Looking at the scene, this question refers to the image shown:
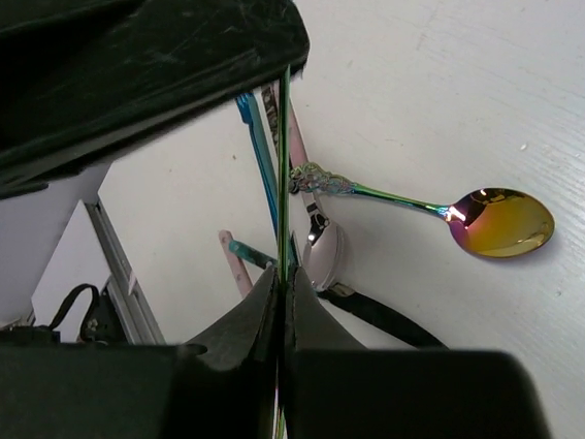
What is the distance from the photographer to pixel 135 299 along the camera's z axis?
50.9 centimetres

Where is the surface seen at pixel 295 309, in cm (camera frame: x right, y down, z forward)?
(0.1, 2.2, 9.9)

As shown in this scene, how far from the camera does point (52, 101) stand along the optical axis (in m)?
0.082

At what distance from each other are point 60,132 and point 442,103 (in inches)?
10.37

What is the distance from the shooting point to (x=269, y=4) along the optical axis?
0.086 metres

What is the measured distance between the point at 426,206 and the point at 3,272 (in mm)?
704

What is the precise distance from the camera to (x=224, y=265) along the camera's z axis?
0.406 m

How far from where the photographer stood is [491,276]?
24.0 centimetres

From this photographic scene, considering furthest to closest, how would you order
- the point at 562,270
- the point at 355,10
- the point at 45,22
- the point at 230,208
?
the point at 230,208, the point at 355,10, the point at 562,270, the point at 45,22

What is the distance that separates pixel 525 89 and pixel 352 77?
140 millimetres

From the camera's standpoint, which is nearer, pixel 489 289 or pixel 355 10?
pixel 489 289

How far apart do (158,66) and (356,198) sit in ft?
0.807

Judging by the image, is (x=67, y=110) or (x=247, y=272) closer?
(x=67, y=110)

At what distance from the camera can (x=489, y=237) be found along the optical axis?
0.226m

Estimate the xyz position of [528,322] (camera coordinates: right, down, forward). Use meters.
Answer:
(0.134, 0.059, 0.222)

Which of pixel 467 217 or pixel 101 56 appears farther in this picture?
pixel 467 217

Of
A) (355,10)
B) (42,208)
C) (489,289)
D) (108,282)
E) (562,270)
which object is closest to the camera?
(562,270)

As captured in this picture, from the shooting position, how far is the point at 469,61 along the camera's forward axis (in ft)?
0.913

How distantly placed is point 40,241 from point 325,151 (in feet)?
1.857

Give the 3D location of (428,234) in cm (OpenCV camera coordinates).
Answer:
(9.3, 1.1, 27.2)

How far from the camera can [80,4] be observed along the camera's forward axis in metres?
0.081

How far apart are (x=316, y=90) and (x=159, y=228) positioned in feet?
0.854

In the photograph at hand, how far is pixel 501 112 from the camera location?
25.7cm
